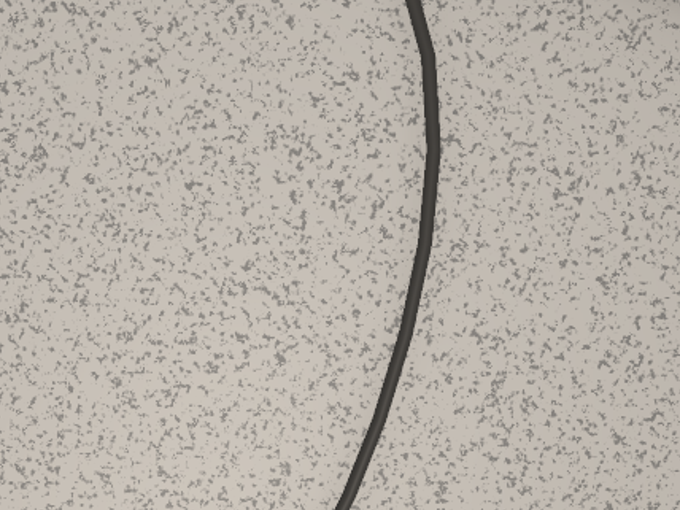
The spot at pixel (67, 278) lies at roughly 5.4 in from the camera.
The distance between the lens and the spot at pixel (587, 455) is 6.0 in.
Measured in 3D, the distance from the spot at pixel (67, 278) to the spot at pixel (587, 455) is 5.4 in.
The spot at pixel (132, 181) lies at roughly 5.4 in from the camera.
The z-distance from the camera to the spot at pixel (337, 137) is 5.6 in.
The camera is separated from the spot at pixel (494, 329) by 5.8 in.
